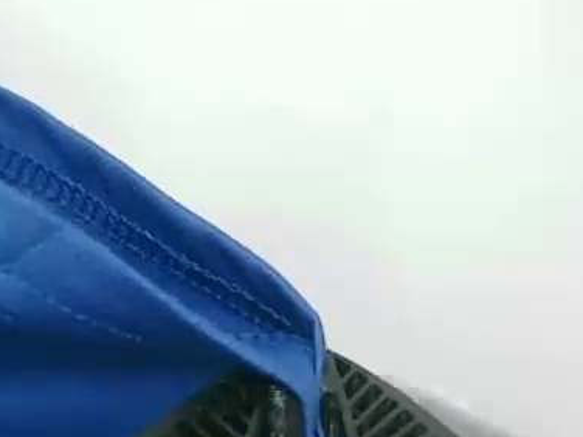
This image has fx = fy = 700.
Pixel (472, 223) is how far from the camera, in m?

0.553 m.

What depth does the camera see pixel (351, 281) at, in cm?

61.0 cm.

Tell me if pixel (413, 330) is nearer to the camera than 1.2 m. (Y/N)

Y.

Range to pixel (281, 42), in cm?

47.7 cm.

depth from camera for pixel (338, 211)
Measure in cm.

55.9 cm.

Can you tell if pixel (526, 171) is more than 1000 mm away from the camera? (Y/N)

N.

